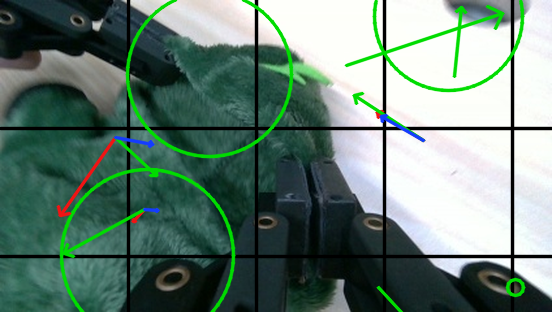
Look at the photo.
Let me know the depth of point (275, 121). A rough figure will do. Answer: 10 cm
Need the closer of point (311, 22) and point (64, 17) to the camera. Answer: point (64, 17)
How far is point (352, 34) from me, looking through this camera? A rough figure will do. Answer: 18 cm
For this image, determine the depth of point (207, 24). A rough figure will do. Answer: 20 cm
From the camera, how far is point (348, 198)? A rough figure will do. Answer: 8 cm
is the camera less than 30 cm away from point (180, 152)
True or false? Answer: true
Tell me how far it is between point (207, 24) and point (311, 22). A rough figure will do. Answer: 7 cm
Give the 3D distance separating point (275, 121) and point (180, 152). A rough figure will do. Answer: 5 cm
